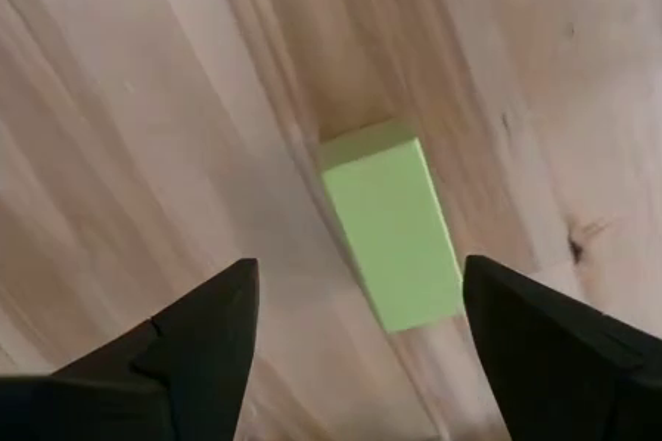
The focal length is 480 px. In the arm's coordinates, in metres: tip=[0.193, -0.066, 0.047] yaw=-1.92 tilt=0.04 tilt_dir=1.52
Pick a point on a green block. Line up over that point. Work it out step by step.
Green block: pixel (394, 229)
Going straight down, the gripper lands at: (361, 215)
Gap right in the image ≈ 0.010 m
Gap up in the image ≈ -0.005 m
Image right, in the arm's axes = (cos(yaw), sin(yaw)) = (cos(-1.92), sin(-1.92)) = (-0.342, -0.940)
Image up, in the arm's axes = (-sin(yaw), cos(yaw)) = (0.940, -0.342)
Move = gap right × image right + gap up × image up = 0.010 × (-0.342, -0.940) + (-0.005) × (0.940, -0.342) = (-0.008, -0.008) m
Goal = tip + move = (0.193, -0.066) + (-0.008, -0.008) = (0.185, -0.074) m
Length of the move = √((-0.008)² + (-0.008)²) = 0.011 m
Lined up before the move (within 0.02 m)? 0.011 < 0.02, so yes
